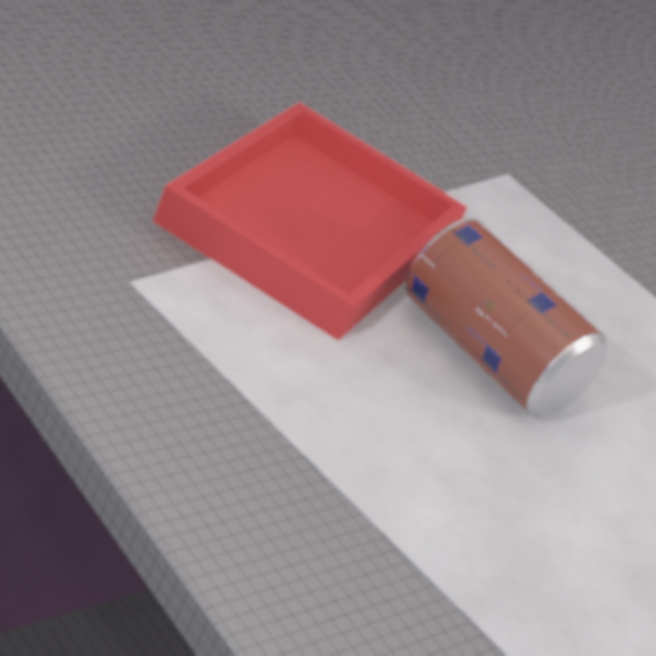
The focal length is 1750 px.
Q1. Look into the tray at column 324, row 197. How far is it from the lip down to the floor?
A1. Approx. 20 mm

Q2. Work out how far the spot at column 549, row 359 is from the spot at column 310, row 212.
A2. Approx. 206 mm

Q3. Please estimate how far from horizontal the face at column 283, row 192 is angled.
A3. Approx. 0°

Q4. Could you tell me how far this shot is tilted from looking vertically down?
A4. Approx. 55°

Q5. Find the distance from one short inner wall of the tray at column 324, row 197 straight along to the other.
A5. Approx. 158 mm

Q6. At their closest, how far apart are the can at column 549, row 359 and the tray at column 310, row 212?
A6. Approx. 6 mm

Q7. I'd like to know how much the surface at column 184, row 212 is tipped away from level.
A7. Approx. 89°

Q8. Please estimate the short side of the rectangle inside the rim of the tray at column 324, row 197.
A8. Approx. 124 mm

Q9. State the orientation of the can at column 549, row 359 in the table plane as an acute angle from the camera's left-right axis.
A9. Approx. 48°

